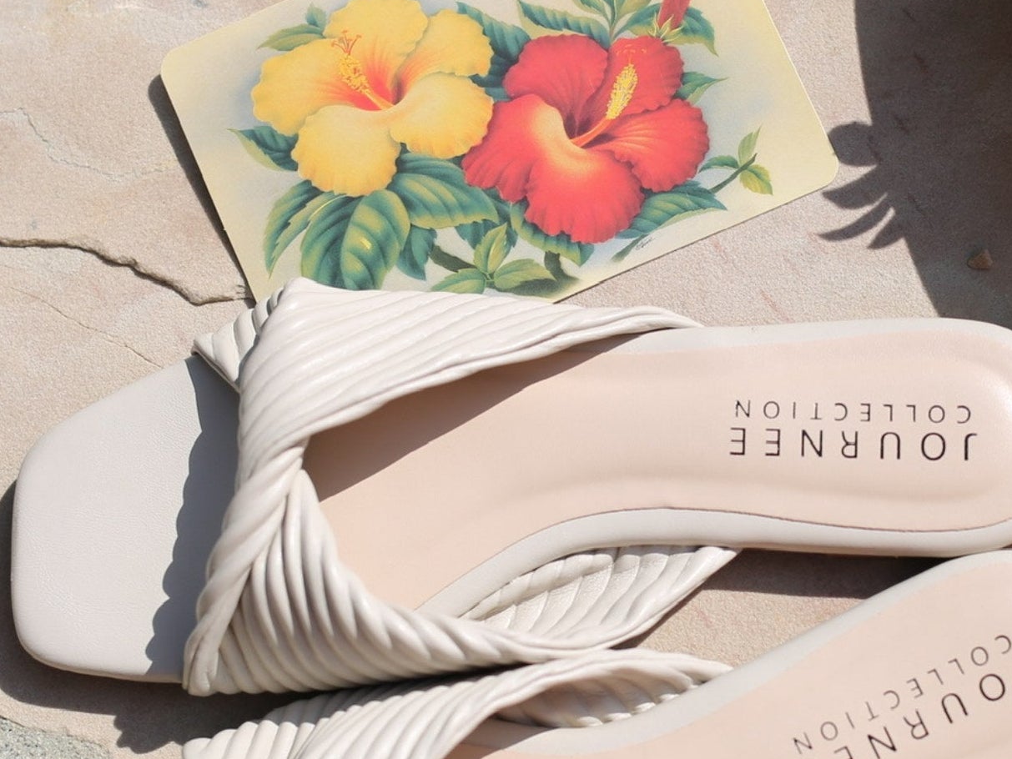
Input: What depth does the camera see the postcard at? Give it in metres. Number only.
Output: 0.454
